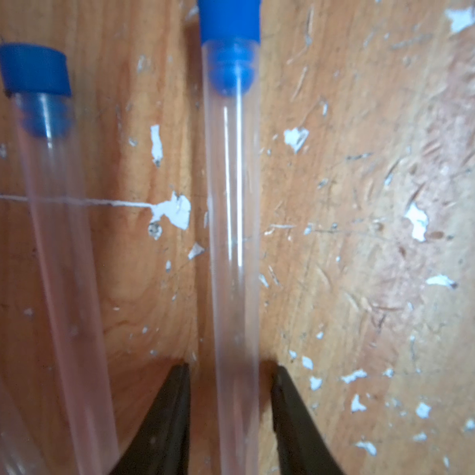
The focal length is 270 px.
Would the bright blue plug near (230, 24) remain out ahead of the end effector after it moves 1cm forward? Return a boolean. True
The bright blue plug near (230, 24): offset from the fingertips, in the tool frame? Left: 0.1cm, then up: 10.1cm, then forward: 2.1cm
